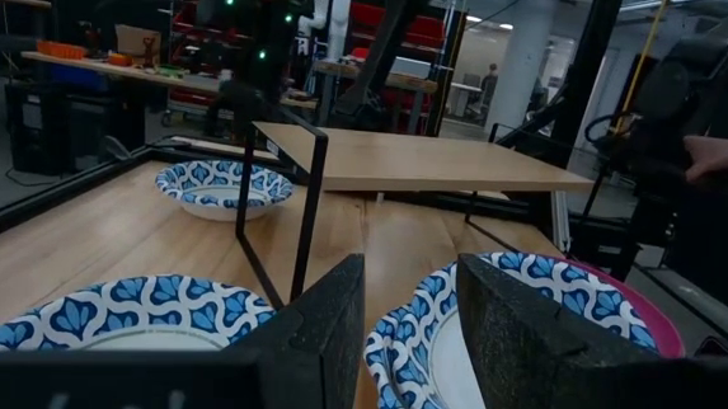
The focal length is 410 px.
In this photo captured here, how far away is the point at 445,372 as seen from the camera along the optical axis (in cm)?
33.0

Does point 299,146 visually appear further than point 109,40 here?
No

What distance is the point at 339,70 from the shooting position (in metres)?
2.50

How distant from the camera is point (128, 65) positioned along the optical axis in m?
2.85

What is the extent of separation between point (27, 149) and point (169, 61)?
113.1cm

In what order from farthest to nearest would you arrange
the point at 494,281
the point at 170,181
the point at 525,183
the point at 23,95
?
1. the point at 23,95
2. the point at 170,181
3. the point at 525,183
4. the point at 494,281

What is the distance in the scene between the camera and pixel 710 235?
2423mm

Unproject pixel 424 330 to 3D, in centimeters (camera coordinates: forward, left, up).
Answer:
(33.8, -5.1, -10.5)

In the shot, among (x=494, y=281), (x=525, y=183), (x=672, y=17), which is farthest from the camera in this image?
(x=672, y=17)

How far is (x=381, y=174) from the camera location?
1.216 feet

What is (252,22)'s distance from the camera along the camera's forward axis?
1.829ft

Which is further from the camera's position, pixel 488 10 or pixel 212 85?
pixel 488 10

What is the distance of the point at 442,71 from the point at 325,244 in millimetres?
3111

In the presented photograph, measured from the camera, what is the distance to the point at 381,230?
63.3cm

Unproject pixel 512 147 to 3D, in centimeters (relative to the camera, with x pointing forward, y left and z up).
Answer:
(71.5, -26.3, 10.0)

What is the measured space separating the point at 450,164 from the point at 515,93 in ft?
13.02

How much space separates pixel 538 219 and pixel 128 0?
385.5cm

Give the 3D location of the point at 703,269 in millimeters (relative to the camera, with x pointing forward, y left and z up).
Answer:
(2431, -2092, -404)

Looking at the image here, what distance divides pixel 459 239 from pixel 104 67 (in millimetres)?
2795

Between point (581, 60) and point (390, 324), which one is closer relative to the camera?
point (390, 324)

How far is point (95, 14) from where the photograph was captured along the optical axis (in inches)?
128.58

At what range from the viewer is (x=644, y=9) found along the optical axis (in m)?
3.64

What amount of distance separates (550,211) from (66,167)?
3.00 metres
